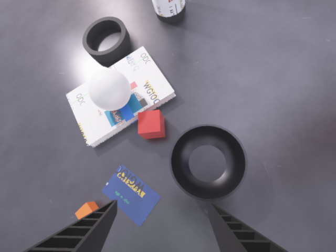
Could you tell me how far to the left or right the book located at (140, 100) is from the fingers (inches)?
left by 1.6 inches
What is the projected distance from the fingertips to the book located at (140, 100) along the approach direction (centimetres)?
about 19.3 centimetres
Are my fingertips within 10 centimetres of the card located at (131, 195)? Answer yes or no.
no
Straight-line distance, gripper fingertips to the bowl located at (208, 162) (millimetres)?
about 163 millimetres
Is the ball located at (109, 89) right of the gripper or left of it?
left
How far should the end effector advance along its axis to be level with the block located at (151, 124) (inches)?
about 6.1 inches
